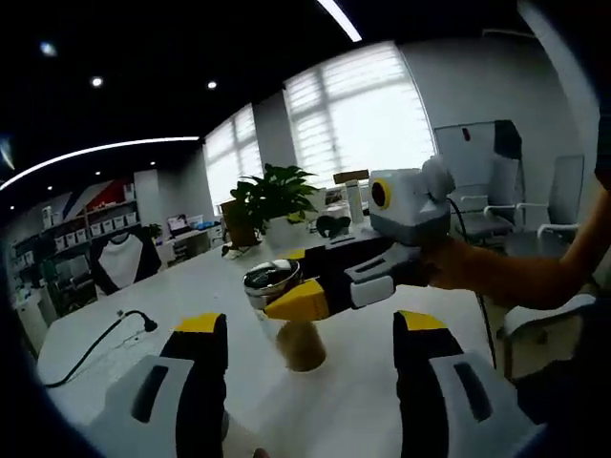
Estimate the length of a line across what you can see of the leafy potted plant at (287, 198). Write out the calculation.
Real size ≈ 30.4 cm
Endpoints: (249, 222), (308, 185)
Size in pixels = sqrt((308 - 249)^2 + (222 - 185)^2) = 70 px
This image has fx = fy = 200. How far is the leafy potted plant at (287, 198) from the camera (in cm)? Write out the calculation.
Distance = focal length * real size / size in pixels = 200 * 30.4 / 70 = 86.9 cm
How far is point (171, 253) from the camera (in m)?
3.62
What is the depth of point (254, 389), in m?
0.18
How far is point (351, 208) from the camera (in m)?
1.02
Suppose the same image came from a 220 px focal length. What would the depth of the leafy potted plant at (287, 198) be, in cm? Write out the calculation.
Distance = focal length * real size / size in pixels = 220 * 30.4 / 70 = 95.5 cm
